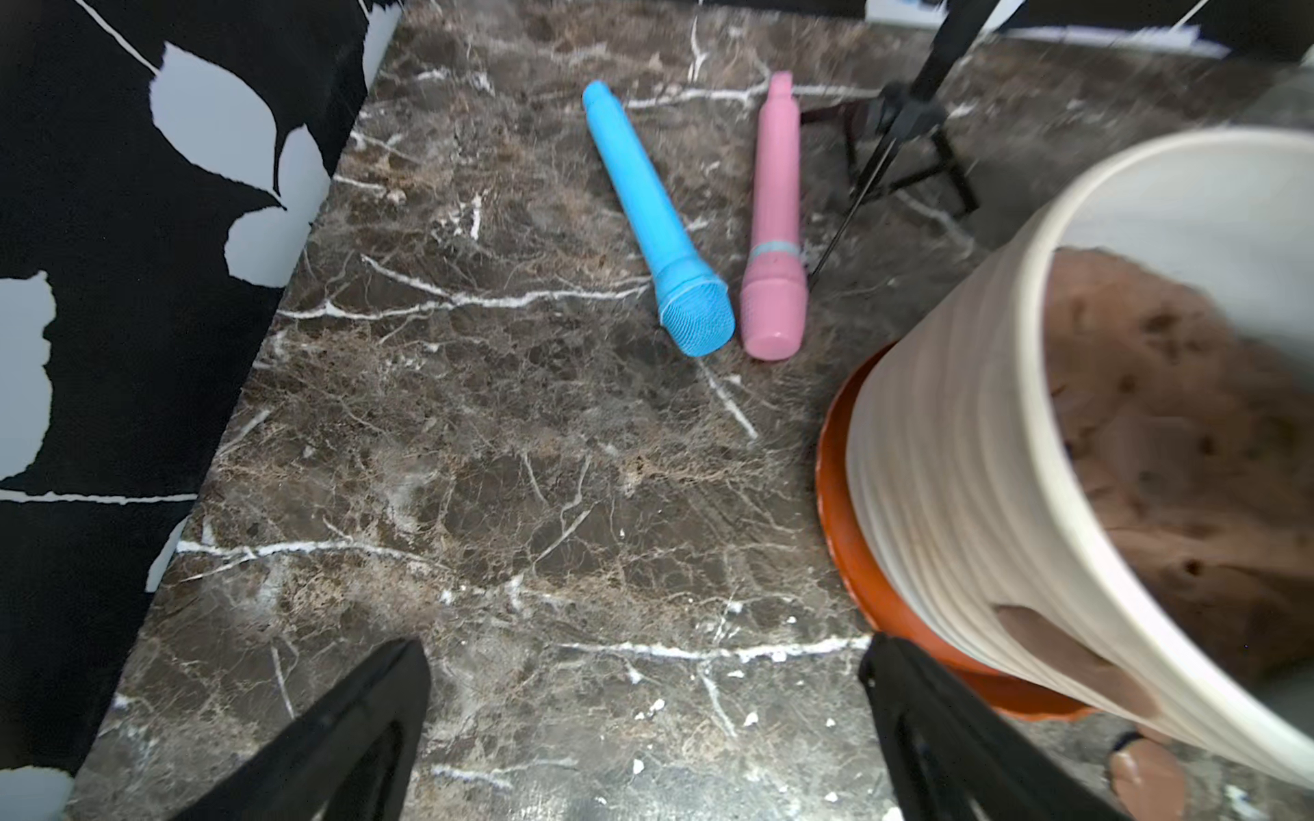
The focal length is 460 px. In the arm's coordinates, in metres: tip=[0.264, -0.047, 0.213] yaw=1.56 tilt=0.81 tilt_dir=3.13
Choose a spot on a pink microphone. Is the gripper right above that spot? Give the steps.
Pink microphone: pixel (773, 295)
Spot straight below the gripper: (648, 600)
Error right in the picture ≈ 0.082 m
Error up in the picture ≈ 0.173 m
Picture right, in the arm's axes = (cos(yaw), sin(yaw)) = (cos(1.56), sin(1.56)) = (0.011, 1.000)
Picture up, in the arm's axes = (-sin(yaw), cos(yaw)) = (-1.000, 0.011)
Move = error right × picture right + error up × picture up = 0.082 × (0.011, 1.000) + 0.173 × (-1.000, 0.011) = (-0.172, 0.084) m
New position = tip + move = (0.264, -0.047) + (-0.172, 0.084) = (0.092, 0.037) m
Length of the move = √((-0.172)² + 0.084²) = 0.191 m
Lined up (within 0.02 m)? 0.191 ≥ 0.02, so no
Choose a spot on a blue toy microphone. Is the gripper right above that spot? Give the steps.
Blue toy microphone: pixel (695, 315)
Spot straight below the gripper: (648, 600)
Error right in the picture ≈ 0.031 m
Error up in the picture ≈ 0.163 m
Picture right, in the arm's axes = (cos(yaw), sin(yaw)) = (cos(1.56), sin(1.56)) = (0.011, 1.000)
Picture up, in the arm's axes = (-sin(yaw), cos(yaw)) = (-1.000, 0.011)
Move = error right × picture right + error up × picture up = 0.031 × (0.011, 1.000) + 0.163 × (-1.000, 0.011) = (-0.163, 0.033) m
New position = tip + move = (0.264, -0.047) + (-0.163, 0.033) = (0.101, -0.014) m
Length of the move = √((-0.163)² + 0.033²) = 0.166 m
Lined up (within 0.02 m)? 0.166 ≥ 0.02, so no
